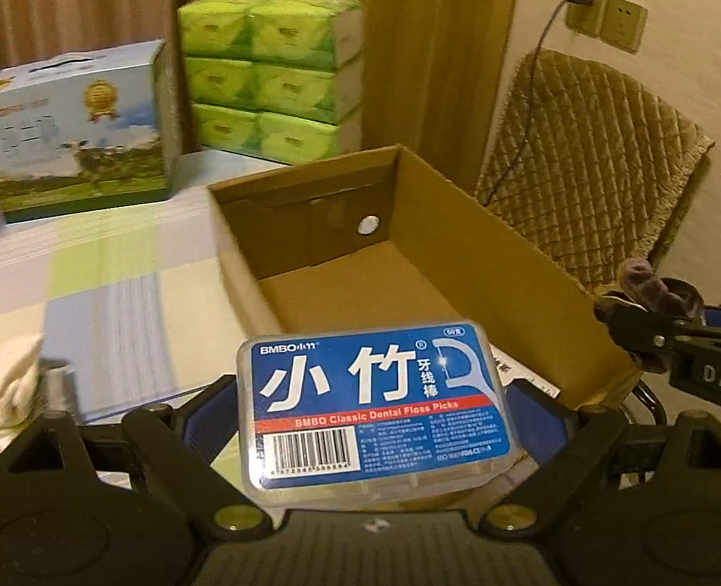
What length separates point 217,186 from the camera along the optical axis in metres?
0.411

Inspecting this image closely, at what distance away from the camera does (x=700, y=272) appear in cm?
66.1

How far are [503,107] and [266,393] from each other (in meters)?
0.905

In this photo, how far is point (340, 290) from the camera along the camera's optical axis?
0.507 meters

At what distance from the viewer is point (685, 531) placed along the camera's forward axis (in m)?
0.048

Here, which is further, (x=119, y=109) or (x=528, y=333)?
(x=119, y=109)

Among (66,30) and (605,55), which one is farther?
(66,30)

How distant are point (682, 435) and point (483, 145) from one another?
1078 millimetres

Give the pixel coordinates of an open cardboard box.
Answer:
[388,248]

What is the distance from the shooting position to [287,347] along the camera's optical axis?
0.144m

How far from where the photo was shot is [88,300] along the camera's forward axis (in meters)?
0.466

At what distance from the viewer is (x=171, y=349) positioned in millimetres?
434

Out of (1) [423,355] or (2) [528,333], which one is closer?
(1) [423,355]

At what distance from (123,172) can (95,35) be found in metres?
0.956

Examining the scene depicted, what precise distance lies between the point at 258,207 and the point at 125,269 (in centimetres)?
20.0

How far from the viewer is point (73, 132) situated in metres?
0.502

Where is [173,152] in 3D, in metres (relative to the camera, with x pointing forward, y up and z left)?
(0.639, 0.208, 0.283)

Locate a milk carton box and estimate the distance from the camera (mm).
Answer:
(82,130), 505 mm

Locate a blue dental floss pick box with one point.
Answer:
[373,412]

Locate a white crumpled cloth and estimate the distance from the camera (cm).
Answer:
(8, 380), 32.0 cm

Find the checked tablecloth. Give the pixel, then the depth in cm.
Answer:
(108, 273), 50.1 cm

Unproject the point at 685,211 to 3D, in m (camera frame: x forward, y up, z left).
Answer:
(0.654, 0.135, -0.560)
